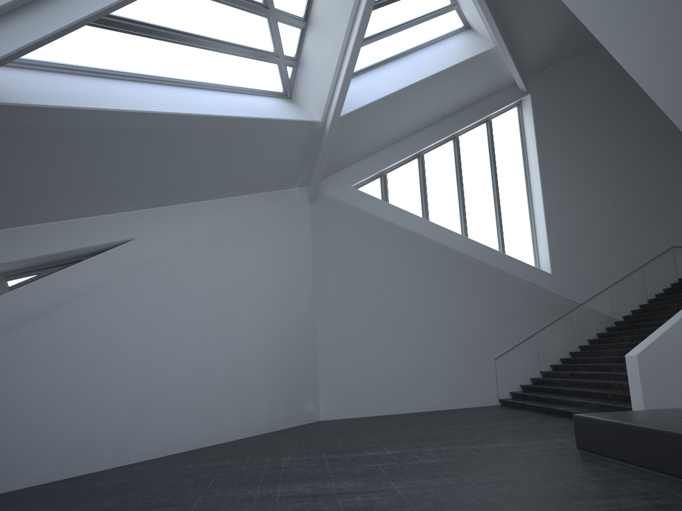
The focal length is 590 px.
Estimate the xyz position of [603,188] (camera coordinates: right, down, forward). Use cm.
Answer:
(858, -219, 1930)

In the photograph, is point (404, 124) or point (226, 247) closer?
point (226, 247)

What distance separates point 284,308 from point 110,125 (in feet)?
20.9

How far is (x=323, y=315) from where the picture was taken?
49.6 feet

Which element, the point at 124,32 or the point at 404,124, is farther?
the point at 404,124

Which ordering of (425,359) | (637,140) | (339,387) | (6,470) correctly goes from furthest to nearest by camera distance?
(637,140) > (425,359) > (339,387) > (6,470)

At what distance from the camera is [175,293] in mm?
10594

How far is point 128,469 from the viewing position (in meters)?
8.71

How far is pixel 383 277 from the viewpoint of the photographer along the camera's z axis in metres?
15.9

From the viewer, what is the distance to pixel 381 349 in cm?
1549

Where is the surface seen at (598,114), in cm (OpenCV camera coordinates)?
(865, -476, 1985)

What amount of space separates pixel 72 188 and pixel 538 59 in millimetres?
15070

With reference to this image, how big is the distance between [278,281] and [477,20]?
28.3 ft

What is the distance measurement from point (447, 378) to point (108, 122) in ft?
36.3

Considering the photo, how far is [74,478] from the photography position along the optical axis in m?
8.15

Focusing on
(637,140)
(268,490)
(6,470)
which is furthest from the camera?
(637,140)

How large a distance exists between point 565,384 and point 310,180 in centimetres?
825

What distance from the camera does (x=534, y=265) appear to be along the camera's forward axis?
60.6 feet

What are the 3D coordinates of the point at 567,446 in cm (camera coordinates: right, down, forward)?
(333, 281, 868)

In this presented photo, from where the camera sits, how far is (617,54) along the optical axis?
37.3 feet

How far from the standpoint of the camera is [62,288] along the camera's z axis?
8.59m

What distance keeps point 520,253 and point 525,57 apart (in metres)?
5.99

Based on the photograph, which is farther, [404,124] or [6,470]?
[404,124]
